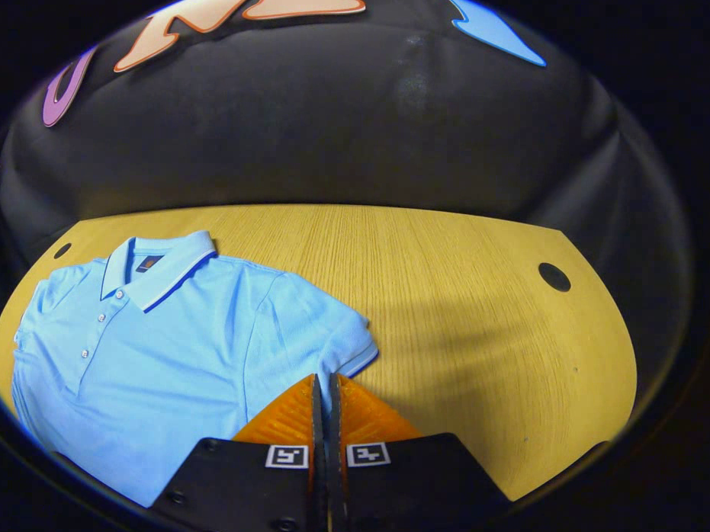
Estimate how far from the lens the sleeve hem near (363, 358) is. Give it in millimeters.
155 millimeters

The shirt near (172, 350) vs pixel (507, 270): is the first one nearer the camera?
yes

How far does the camera sit from pixel (178, 399)? Give it in millimeters.
112 millimeters

What's the range from the camera to pixel (282, 314)? Give it in millimeters.
180 millimeters

Has pixel (421, 343) got more than 240 millimeters of space between it and the camera?
no

Who's farther from the camera here, pixel (374, 137) or pixel (170, 207)?
pixel (170, 207)

